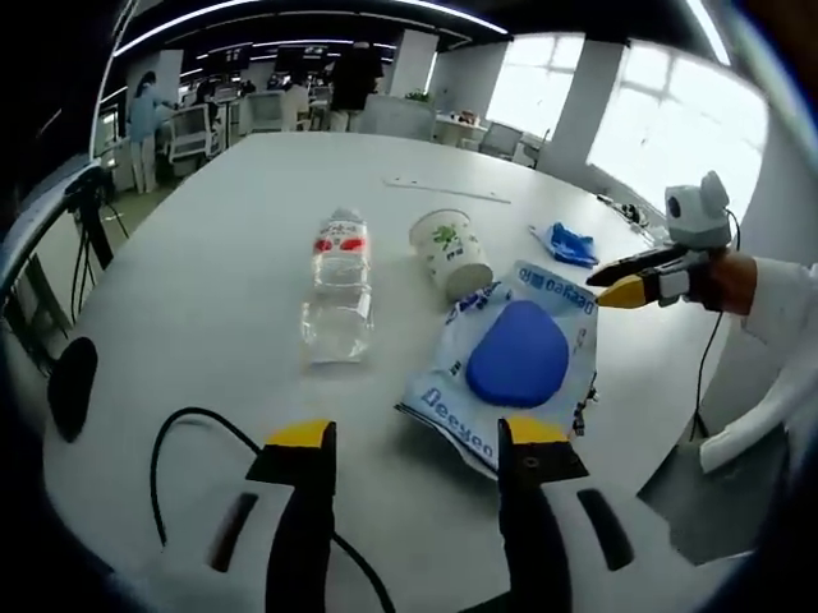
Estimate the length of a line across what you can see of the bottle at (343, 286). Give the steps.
True size ≈ 4.4 cm
Edge pixels: (313, 286), (370, 286)
Size in the image = 370 − 313 = 57 px
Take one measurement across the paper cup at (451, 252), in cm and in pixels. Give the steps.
True size ≈ 5.4 cm
Edge pixels: (428, 265), (476, 239)
Size in the image = √((476 − 428)² + (265 − 239)²) = 55 px
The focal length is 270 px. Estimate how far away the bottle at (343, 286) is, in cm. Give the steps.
Depth = focal length × true size / size in the image = 270 × 4.4 / 57 = 20.8 cm
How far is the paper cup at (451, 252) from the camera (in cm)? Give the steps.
Depth = focal length × true size / size in the image = 270 × 5.4 / 55 = 26.5 cm
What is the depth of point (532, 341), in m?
0.202
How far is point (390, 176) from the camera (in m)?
0.512
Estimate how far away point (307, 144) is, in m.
0.639
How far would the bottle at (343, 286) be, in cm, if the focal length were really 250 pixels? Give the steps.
Depth = focal length × true size / size in the image = 250 × 4.4 / 57 = 19.3 cm
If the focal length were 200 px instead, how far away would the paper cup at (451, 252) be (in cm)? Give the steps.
Depth = focal length × true size / size in the image = 200 × 5.4 / 55 = 19.6 cm
